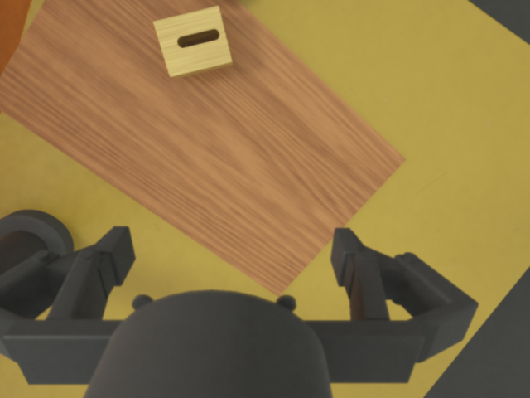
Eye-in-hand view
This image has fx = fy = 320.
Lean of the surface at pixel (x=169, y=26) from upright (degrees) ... 90°
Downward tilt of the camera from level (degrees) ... 71°
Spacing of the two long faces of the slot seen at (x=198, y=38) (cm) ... 1.0 centimetres
